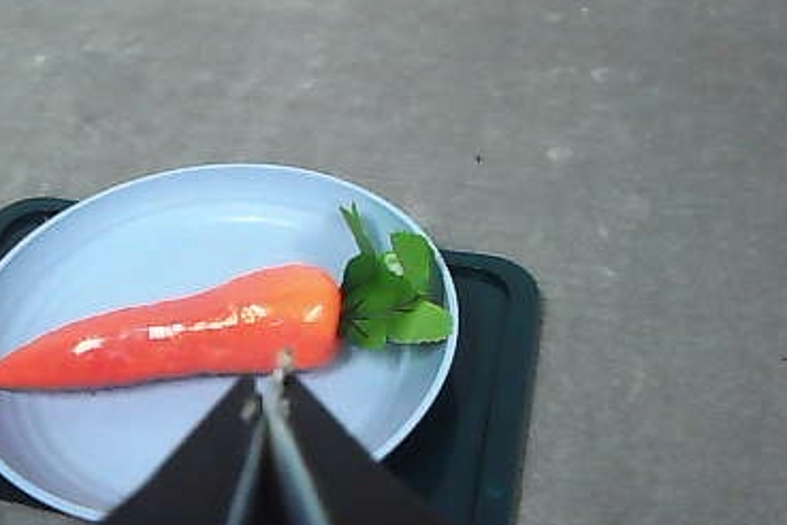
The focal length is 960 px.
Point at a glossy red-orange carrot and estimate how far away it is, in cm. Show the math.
Position in the image: (233, 327)
Edge pixels: (33, 340), (339, 312)
Apparent span = √((339 − 33)² + (340 − 312)²) = 307 px
Actual span ≈ 11.9 cm
Depth = focal length × actual span / apparent span = 960 × 11.9 / 307 = 37.2 cm
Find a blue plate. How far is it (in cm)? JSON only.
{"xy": [167, 235], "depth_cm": 44.7}
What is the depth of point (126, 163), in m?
0.526
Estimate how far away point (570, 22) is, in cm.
60.4
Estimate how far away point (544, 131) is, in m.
0.514
